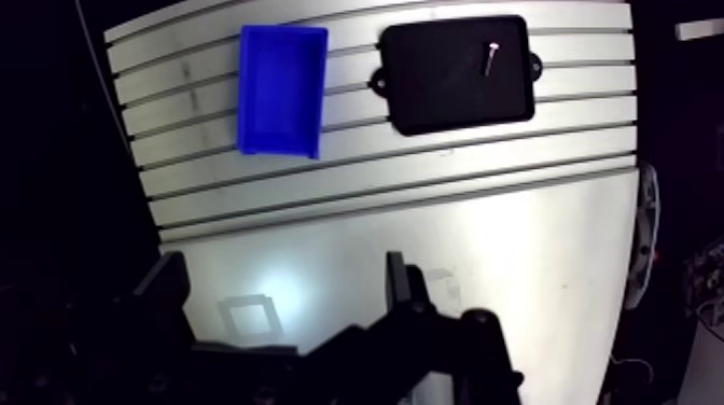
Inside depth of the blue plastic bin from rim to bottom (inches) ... 2.8
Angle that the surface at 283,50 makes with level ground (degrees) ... 4
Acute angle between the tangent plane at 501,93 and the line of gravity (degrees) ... 89
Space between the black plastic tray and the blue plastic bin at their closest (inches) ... 2.7
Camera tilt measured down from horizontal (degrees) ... 71
